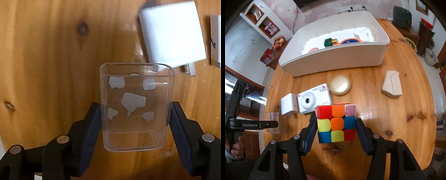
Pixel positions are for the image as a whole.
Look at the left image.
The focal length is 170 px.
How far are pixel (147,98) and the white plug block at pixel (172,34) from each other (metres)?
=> Around 0.065 metres.
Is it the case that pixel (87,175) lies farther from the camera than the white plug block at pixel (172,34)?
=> Yes.
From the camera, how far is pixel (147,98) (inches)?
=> 4.2 inches from the camera.
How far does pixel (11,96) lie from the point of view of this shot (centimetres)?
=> About 19.0 centimetres from the camera.
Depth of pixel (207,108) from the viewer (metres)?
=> The camera is 0.181 metres from pixel (207,108).
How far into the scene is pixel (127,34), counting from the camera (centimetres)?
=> That's 16.3 centimetres.
